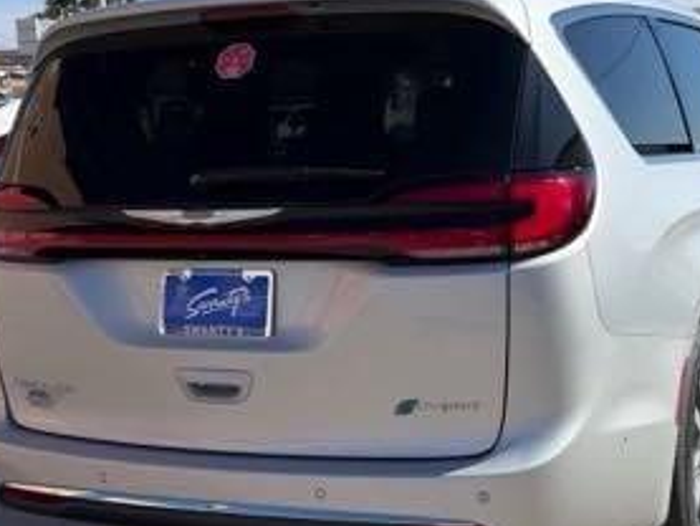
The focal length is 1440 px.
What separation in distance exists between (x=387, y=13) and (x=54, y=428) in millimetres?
1496

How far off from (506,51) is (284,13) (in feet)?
2.06

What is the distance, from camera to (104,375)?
3.96 metres

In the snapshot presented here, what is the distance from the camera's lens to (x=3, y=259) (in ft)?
13.7

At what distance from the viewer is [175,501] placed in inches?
152

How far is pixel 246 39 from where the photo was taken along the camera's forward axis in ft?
13.0

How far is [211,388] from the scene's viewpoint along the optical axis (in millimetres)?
3777

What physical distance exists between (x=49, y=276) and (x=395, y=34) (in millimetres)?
1177

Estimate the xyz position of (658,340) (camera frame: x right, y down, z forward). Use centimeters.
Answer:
(85, 21, 393)

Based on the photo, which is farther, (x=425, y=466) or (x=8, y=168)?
(x=8, y=168)

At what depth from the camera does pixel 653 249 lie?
3958mm

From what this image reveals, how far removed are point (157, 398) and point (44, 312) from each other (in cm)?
45

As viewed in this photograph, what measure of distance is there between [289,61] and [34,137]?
0.87 metres

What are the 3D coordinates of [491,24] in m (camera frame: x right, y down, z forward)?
(0.37, -0.62, 3.71)

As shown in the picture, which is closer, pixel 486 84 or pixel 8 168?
pixel 486 84

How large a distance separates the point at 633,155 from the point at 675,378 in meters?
0.64

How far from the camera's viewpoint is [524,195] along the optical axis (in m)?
3.52

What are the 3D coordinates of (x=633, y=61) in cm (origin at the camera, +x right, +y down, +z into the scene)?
(88, -63, 447)

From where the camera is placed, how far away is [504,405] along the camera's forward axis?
3.53m

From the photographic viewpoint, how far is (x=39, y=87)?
435 cm
